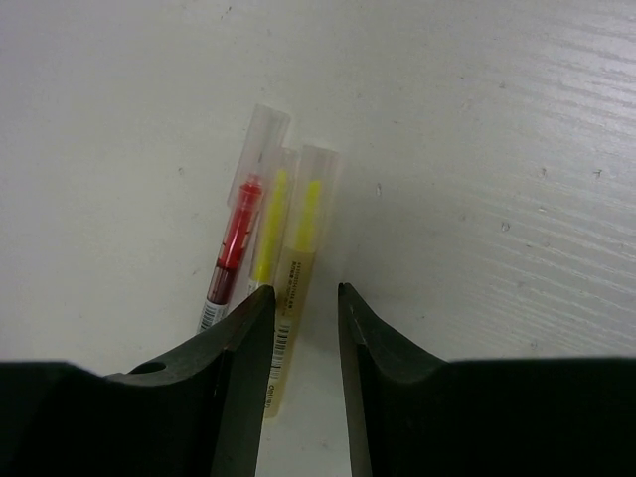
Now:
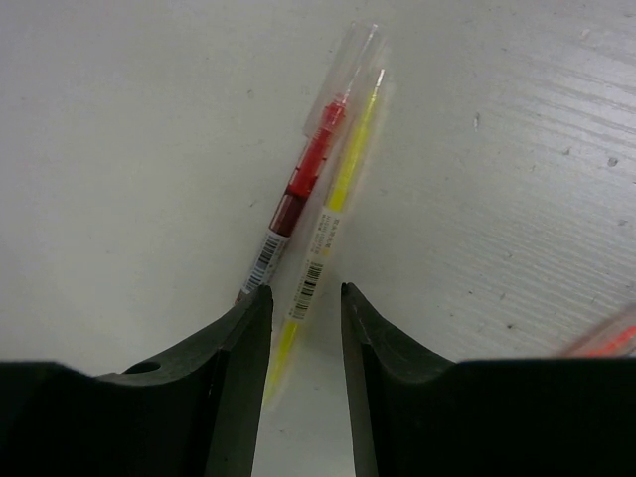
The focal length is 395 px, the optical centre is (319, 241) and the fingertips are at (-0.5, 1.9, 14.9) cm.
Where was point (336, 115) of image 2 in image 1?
[249, 196]
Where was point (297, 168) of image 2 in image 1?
[223, 243]
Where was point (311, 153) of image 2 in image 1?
[234, 229]
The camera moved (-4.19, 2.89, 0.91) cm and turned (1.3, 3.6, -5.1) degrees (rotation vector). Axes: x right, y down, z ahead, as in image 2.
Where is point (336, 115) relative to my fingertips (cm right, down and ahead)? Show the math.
Same point in image 1: (249, 196)
Lens distortion: small
Corrected for the turn = (249, 196) rotated by (-1.3, -3.6, 5.1) degrees = (227, 197)
Parallax in x = 227 - 336 = -109 px
Pixels from centre = 227 - 319 = -92 px
Depth = (focal length * move right - pixels from centre * move ahead) / parallax = (395 * (-4.19) - (-92) * 0.91) / (-109) = (-1655.05 - (-83.72)) / (-109) = -1571.33 / (-109) = 14.4 cm
Right of the camera = (x - centre x) * depth / focal length = (336 - 319) * 14.4 / 395 = 0.6 cm
Down from the camera = (y - centre y) * depth / focal length = (115 - 241) * 14.4 / 395 = -4.6 cm
From the fingertips = (right, down, depth) - fingertips = (0.6, -4.6, 14.4) - (-0.5, 1.9, 14.9) = (1.1, -6.5, -0.5) cm
Would closing now pinch that exact spot? no
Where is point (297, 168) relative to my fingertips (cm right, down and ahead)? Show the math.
Same point in image 1: (223, 243)
Lens distortion: small
Corrected for the turn = (223, 243) rotated by (-1.3, -3.6, 5.1) degrees = (196, 242)
Parallax in x = 196 - 297 = -101 px
Pixels from centre = 196 - 319 = -123 px
Depth = (focal length * move right - pixels from centre * move ahead) / parallax = (395 * (-4.19) - (-123) * 0.91) / (-101) = (-1655.05 - (-111.93)) / (-101) = -1543.12 / (-101) = 15.3 cm
Right of the camera = (x - centre x) * depth / focal length = (297 - 319) * 15.3 / 395 = -0.9 cm
Down from the camera = (y - centre y) * depth / focal length = (168 - 241) * 15.3 / 395 = -2.8 cm
From the fingertips = (right, down, depth) - fingertips = (-0.9, -2.8, 15.3) - (-0.5, 1.9, 14.9) = (-0.4, -4.7, 0.4) cm
Would closing now pinch that exact spot? no
